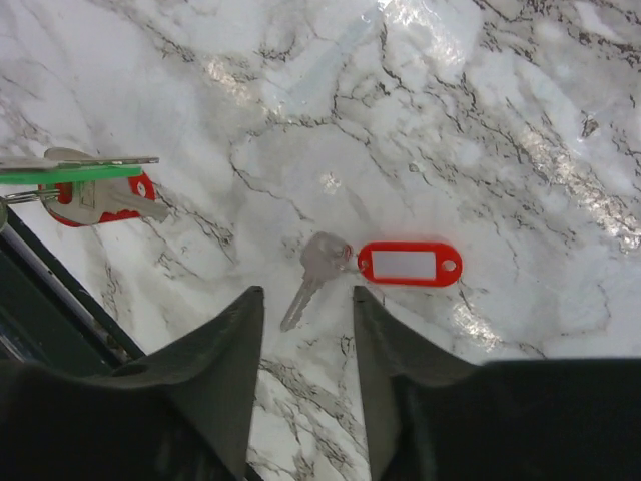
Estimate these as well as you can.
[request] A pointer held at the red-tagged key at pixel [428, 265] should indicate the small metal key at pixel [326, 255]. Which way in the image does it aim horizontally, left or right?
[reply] left
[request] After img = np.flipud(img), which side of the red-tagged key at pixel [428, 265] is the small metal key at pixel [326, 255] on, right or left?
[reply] left
